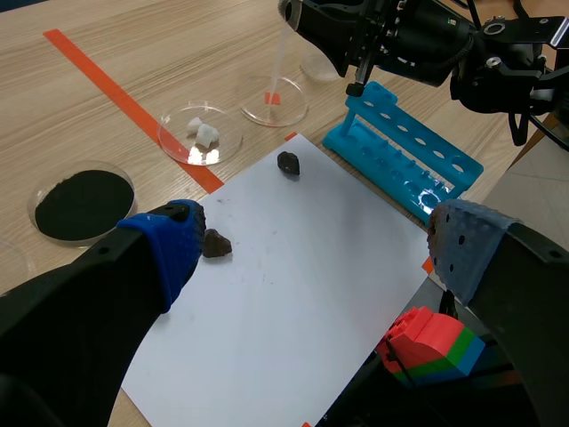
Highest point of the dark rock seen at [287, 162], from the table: 18 mm
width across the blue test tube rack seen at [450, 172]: 77 mm
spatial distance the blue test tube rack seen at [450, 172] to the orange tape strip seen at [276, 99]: 231 mm
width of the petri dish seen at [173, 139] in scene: 93 mm
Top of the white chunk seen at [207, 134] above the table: 15 mm
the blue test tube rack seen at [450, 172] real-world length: 145 mm
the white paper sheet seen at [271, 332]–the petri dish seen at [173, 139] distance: 231 mm
